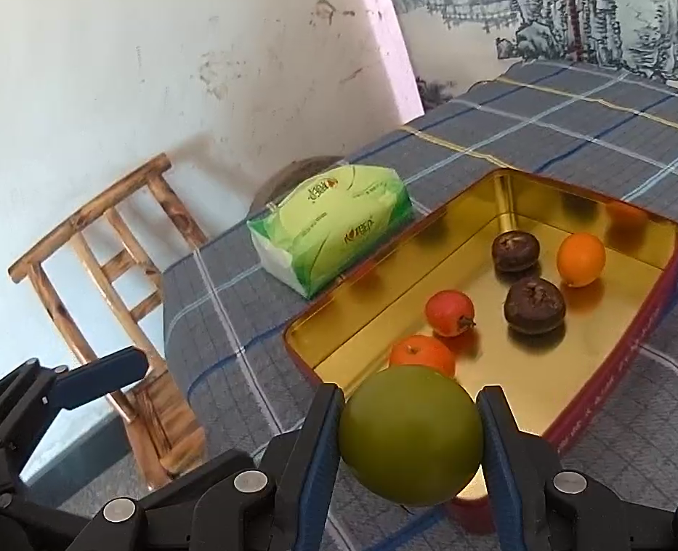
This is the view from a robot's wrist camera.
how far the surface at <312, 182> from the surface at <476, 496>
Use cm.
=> 30.2 cm
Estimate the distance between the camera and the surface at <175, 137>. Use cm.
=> 95.6 cm
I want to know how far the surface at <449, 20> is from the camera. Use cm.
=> 87.3 cm
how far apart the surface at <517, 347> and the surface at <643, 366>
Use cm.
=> 8.6 cm
